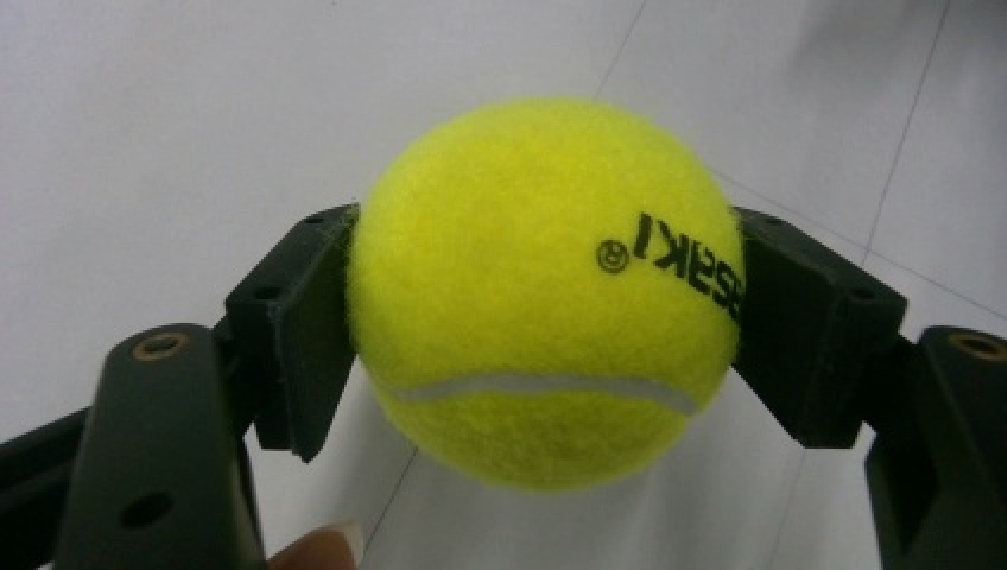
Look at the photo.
Looking at the yellow tennis ball, how wide is it, in centimetres? Number only. 6.8
